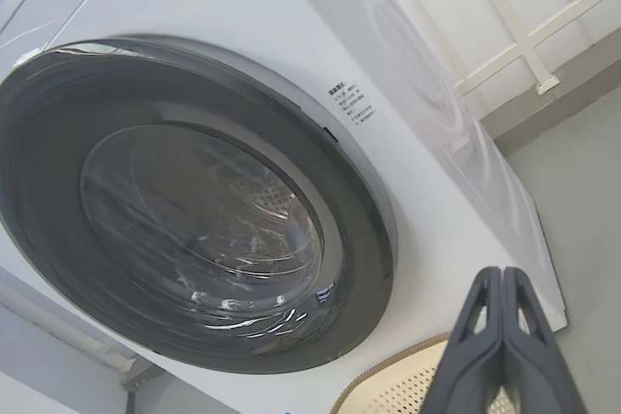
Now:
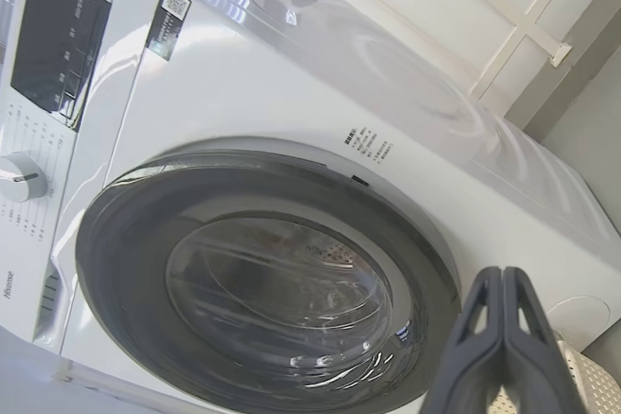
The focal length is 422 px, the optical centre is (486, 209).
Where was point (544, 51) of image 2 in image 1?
[534, 76]
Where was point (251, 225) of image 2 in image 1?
[198, 142]
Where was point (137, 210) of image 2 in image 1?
[78, 84]
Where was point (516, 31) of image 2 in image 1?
[515, 48]
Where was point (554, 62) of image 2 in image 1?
[539, 89]
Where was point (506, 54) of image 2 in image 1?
[498, 66]
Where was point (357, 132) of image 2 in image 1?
[344, 86]
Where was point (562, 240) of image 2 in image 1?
[504, 254]
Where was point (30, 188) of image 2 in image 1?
out of view
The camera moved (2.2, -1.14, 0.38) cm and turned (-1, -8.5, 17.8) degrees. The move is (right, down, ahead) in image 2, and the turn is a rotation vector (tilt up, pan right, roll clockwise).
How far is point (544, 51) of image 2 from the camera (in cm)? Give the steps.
Match in image 1: (534, 76)
Lens distortion: small
With the camera's turn undone = (534, 76) rotated by (1, 8.5, -17.8) degrees = (552, 47)
Shift in x = 552 - 544 = 8 px, too small to triangulate
Depth: about 120.8 cm
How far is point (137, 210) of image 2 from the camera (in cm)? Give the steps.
Match in image 1: (78, 84)
Lens distortion: too large to triangulate
Depth: about 42.5 cm
